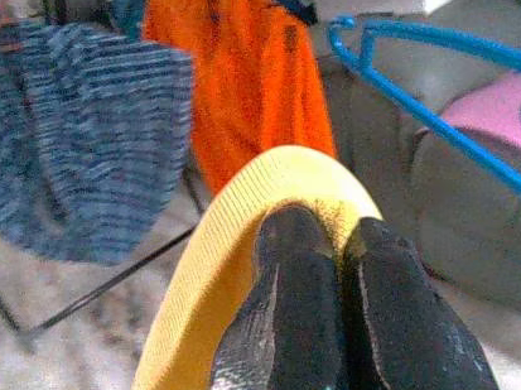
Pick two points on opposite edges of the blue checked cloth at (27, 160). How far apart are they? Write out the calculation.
Real size ≈ 29.9 cm
Edges: (8, 239), (61, 26)
Size in pixels = √((61 − 8)² + (239 − 26)²) = 219 px
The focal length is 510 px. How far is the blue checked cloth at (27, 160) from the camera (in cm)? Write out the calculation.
Distance = focal length × real size / size in pixels = 510 × 29.9 / 219 = 69.6 cm
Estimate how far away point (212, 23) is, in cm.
87.1
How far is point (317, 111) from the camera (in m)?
0.82
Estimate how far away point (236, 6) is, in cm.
83.3
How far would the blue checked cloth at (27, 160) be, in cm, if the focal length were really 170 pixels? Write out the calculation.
Distance = focal length × real size / size in pixels = 170 × 29.9 / 219 = 23.2 cm
